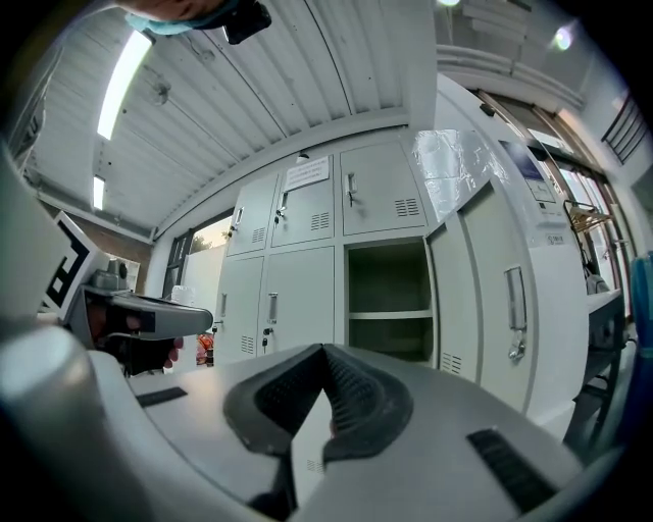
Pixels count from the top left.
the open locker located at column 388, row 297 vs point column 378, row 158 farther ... the open locker located at column 388, row 297
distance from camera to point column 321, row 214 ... 527 mm
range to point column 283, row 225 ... 577 mm
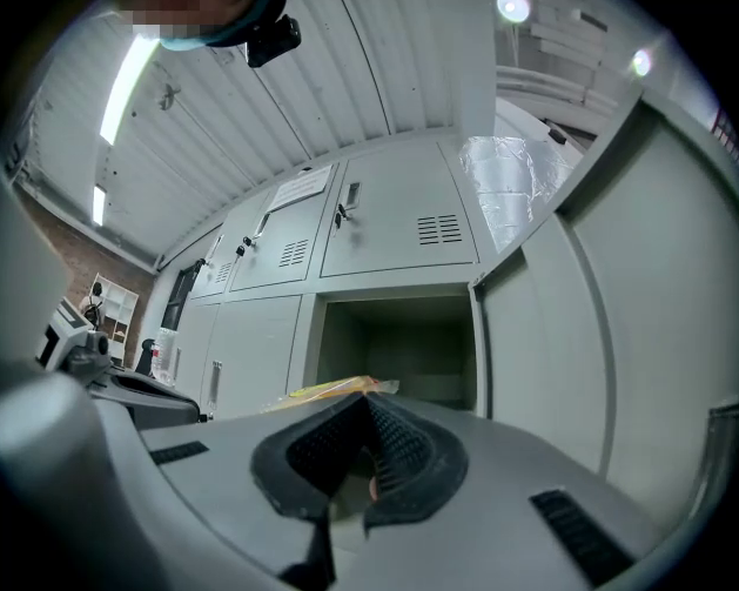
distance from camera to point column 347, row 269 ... 292 mm
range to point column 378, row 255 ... 285 mm
